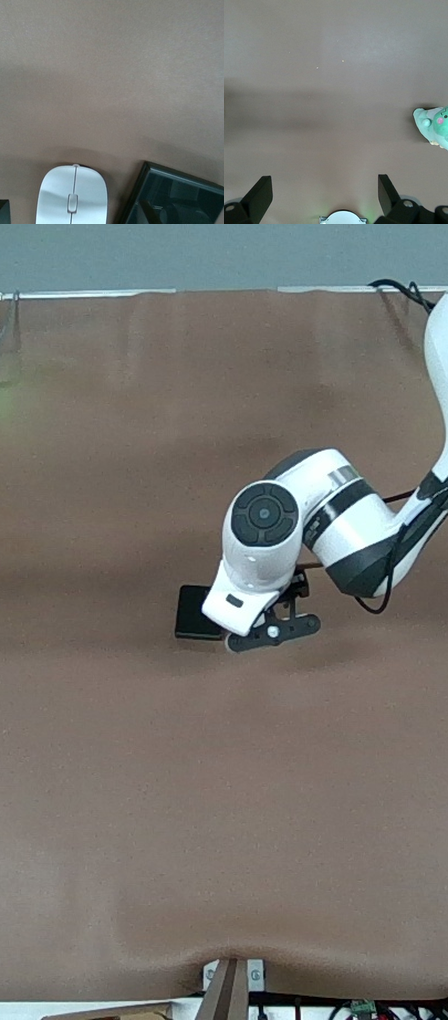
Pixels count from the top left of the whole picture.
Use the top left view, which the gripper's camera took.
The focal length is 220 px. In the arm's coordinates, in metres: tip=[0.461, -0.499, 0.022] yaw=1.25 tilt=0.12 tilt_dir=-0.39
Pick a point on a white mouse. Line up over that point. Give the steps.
White mouse: at (72, 220)
Going straight down, the gripper lands at: (73, 214)
Offset right in the picture ≈ 0.000 m
Offset up in the picture ≈ -0.005 m
Picture right, in the arm's axes = (cos(yaw), sin(yaw)) = (cos(1.25), sin(1.25)) = (0.315, 0.949)
Picture up, in the arm's axes = (-sin(yaw), cos(yaw)) = (-0.949, 0.315)
Move = offset right · picture right + offset up · picture up = 0.000 · (0.315, 0.949) + (-0.005) · (-0.949, 0.315) = (0.005, -0.002) m
Target = tip + move = (0.461, -0.499) + (0.005, -0.002) = (0.466, -0.501) m
Length of the move = √(0.005² + (-0.002)²) = 0.005 m
Already lined up (within 0.02 m)? 0.005 < 0.02, so yes
